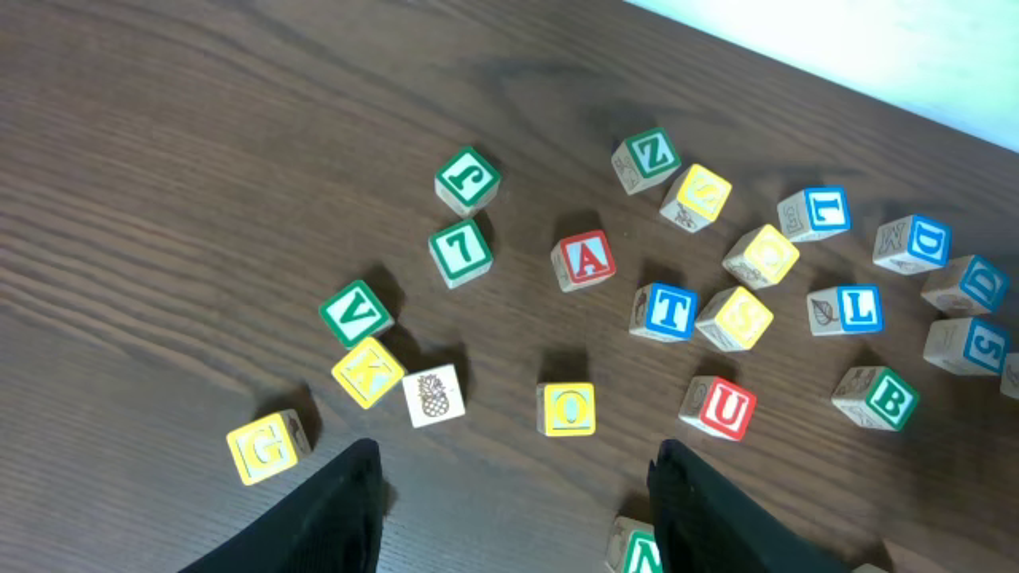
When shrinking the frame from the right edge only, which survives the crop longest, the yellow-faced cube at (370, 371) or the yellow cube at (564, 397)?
the yellow-faced cube

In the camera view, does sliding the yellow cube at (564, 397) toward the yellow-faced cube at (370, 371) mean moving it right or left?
left

